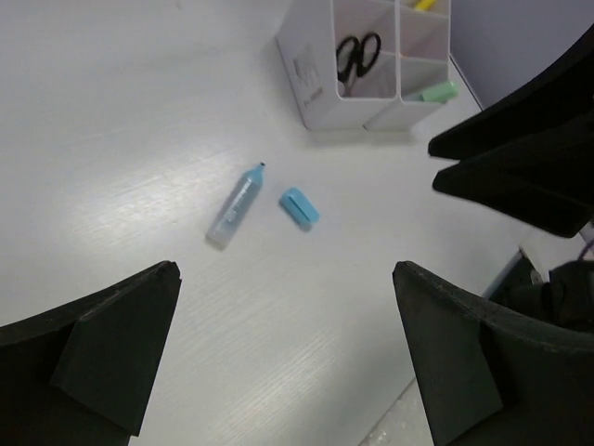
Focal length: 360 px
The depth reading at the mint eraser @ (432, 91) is 18.2 inches.
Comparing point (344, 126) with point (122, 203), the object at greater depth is point (344, 126).
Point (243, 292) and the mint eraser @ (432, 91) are 13.6 inches apart.
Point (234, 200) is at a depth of 14.4 inches.
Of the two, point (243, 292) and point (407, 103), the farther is point (407, 103).
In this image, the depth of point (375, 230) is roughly 17.6 inches.
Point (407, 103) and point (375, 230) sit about 6.3 inches from each other.
